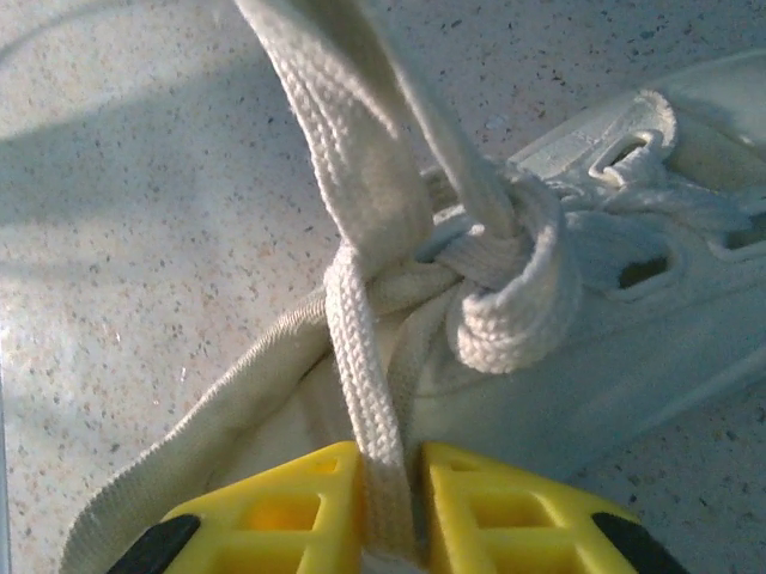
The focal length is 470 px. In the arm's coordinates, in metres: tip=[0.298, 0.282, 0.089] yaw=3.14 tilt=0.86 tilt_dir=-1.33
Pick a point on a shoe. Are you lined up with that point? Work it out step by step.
Shoe: pixel (524, 310)
Spot straight below the gripper: (391, 465)
Error right in the picture: about 0.029 m
Error up in the picture: about 0.020 m
Picture right, in the arm's axes = (cos(yaw), sin(yaw)) = (cos(3.14), sin(3.14)) = (-1.000, 0.002)
Picture up, in the arm's axes = (-sin(yaw), cos(yaw)) = (-0.002, -1.000)
Move = error right * picture right + error up * picture up = 0.029 * (-1.000, 0.002) + 0.020 * (-0.002, -1.000) = (-0.029, -0.020) m
New position = tip + move = (0.298, 0.282) + (-0.029, -0.020) = (0.269, 0.262) m
Length of the move = sqrt((-0.029)^2 + (-0.020)^2) = 0.035 m
Lined up (within 0.02 m)? 0.035 >= 0.02, so no
